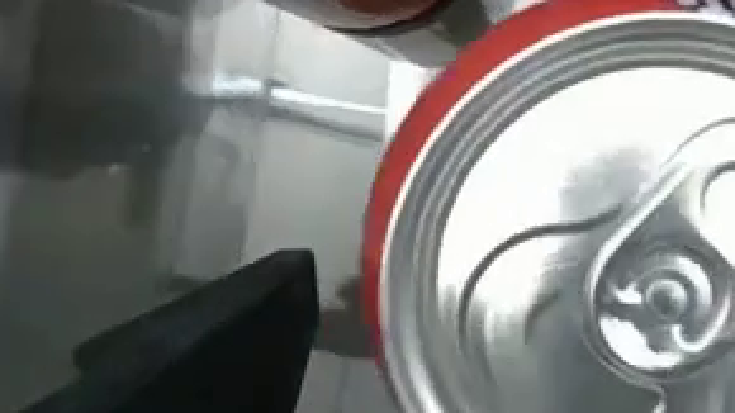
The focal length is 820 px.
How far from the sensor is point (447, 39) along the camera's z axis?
202 mm

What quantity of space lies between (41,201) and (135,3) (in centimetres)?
5.6

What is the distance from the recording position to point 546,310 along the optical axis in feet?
0.280

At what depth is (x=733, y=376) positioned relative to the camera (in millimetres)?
80

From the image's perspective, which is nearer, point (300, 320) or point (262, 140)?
point (300, 320)

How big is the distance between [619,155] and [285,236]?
0.466 ft

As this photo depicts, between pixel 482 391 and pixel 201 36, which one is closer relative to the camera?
pixel 482 391

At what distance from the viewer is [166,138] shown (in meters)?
0.221

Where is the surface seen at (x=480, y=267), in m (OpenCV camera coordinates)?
(0.012, 0.006, 0.087)

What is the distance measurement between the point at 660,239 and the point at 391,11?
97 millimetres

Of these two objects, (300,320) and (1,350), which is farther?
(1,350)

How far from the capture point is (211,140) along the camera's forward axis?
21.8 cm

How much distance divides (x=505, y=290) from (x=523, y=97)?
0.020m

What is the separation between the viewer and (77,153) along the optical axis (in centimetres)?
22.7

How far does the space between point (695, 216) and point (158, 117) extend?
0.545ft

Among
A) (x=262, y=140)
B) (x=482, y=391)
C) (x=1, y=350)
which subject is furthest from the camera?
(x=1, y=350)

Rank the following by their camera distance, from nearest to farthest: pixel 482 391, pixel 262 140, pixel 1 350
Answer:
pixel 482 391 < pixel 262 140 < pixel 1 350

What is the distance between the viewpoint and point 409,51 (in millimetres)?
202

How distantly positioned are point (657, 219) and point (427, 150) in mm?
25

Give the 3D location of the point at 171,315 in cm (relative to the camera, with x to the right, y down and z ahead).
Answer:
(-1.9, 1.1, 8.9)

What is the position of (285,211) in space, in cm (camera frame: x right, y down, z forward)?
(-1.9, 0.1, 21.6)

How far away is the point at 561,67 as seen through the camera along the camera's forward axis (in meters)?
0.083

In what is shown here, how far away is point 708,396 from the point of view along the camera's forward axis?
0.267 ft
